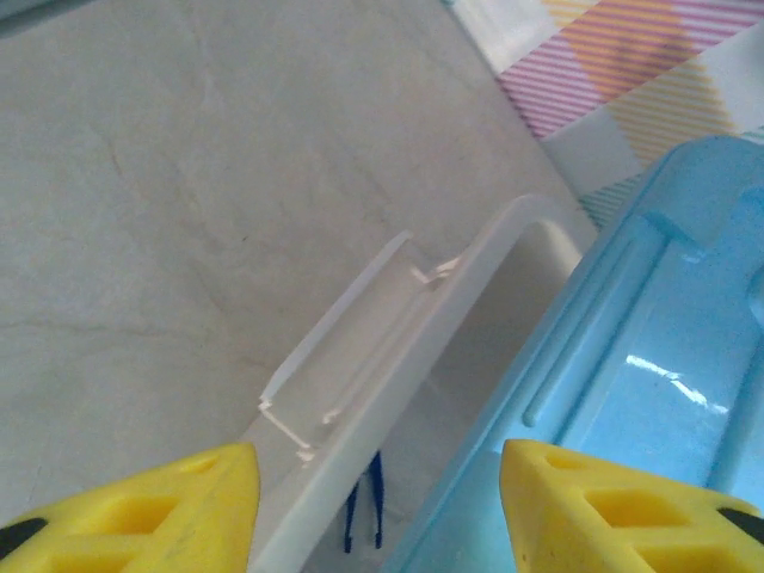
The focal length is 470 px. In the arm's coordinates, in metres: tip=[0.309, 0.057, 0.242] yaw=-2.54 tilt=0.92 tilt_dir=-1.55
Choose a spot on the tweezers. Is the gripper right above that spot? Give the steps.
Tweezers: pixel (377, 487)
Where the gripper would land: (151, 435)
Offset right in the picture ≈ 0.152 m
Offset up in the picture ≈ -0.038 m
Picture right, in the arm's axes = (cos(yaw), sin(yaw)) = (cos(-2.54), sin(-2.54)) = (-0.824, -0.566)
Picture up, in the arm's axes = (-sin(yaw), cos(yaw)) = (0.566, -0.824)
Move = offset right × picture right + offset up × picture up = 0.152 × (-0.824, -0.566) + (-0.038) × (0.566, -0.824) = (-0.147, -0.055) m
Target = tip + move = (0.309, 0.057) + (-0.147, -0.055) = (0.162, 0.002) m
Distance to move = √((-0.147)² + (-0.055)²) = 0.157 m
Lined up (within 0.02 m)? 0.157 ≥ 0.02, so no
